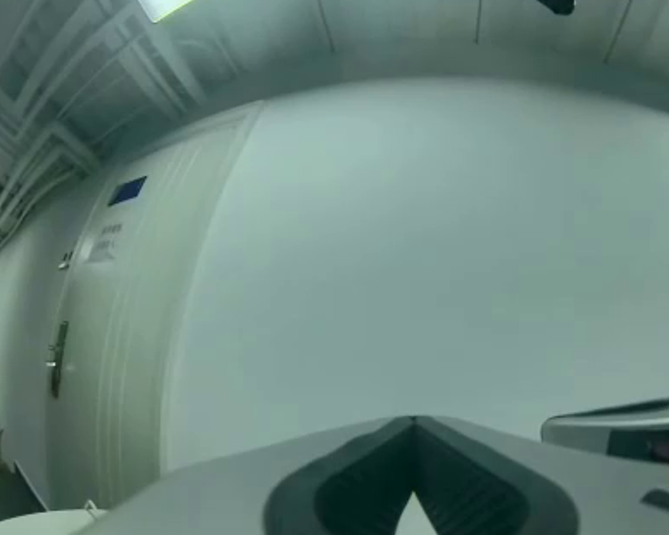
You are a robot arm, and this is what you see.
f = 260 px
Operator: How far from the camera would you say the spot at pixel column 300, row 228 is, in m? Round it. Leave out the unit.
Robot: 0.66
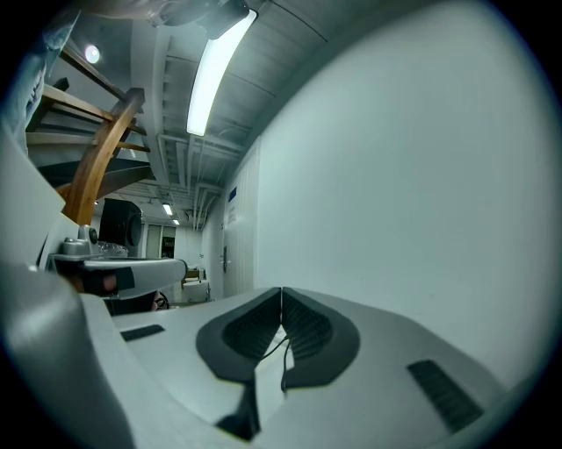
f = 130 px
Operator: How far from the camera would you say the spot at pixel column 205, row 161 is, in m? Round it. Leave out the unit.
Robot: 1.55
